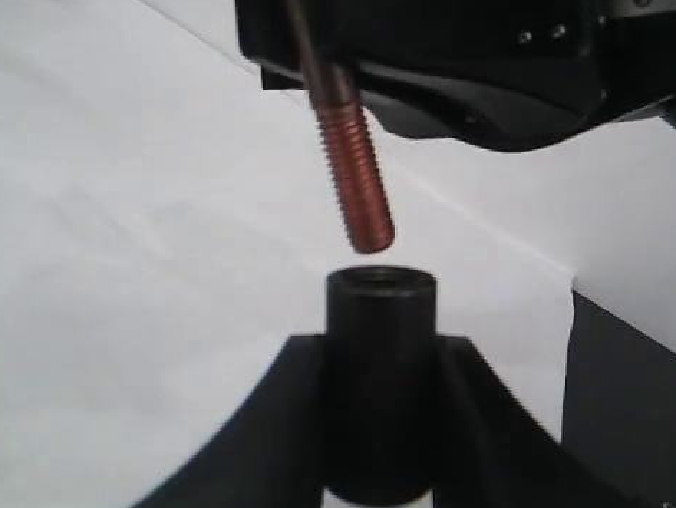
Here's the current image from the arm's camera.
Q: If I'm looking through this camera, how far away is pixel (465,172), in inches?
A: 28.0 inches.
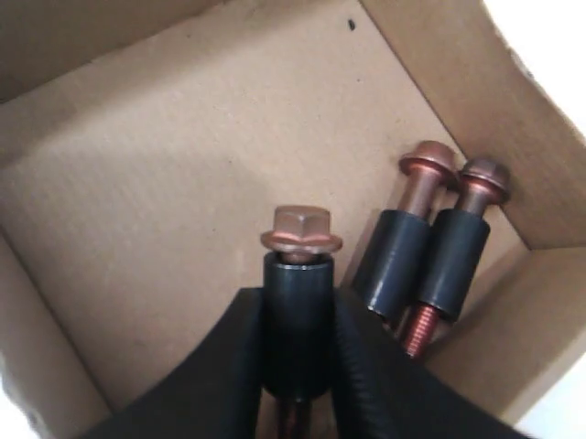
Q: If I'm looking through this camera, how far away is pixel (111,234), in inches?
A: 5.9 inches.
